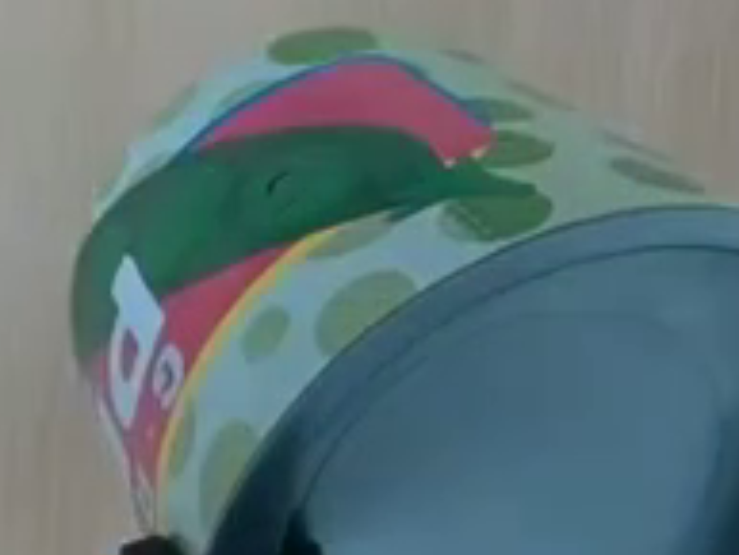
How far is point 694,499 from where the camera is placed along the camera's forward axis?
132 mm

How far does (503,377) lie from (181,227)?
34 mm

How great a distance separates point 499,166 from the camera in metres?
0.112

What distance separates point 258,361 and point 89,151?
14.1cm

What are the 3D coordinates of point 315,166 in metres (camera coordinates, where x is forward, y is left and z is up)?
(0.118, 0.006, 0.010)

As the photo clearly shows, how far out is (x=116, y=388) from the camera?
11.7 centimetres

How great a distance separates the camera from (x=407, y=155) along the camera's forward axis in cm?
11.6

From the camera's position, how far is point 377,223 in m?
0.108

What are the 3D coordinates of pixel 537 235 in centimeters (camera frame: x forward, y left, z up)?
(10.2, -1.2, 0.3)

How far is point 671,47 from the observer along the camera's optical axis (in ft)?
0.817

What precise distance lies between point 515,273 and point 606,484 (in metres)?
0.036

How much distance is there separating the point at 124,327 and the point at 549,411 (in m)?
0.041

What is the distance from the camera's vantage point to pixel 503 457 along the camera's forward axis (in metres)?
0.123

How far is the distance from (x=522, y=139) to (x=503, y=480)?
3.2 centimetres

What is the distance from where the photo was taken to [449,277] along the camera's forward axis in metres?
0.100

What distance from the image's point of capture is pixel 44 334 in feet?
0.757

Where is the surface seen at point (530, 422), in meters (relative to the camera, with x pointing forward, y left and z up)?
(0.123, -0.014, -0.014)
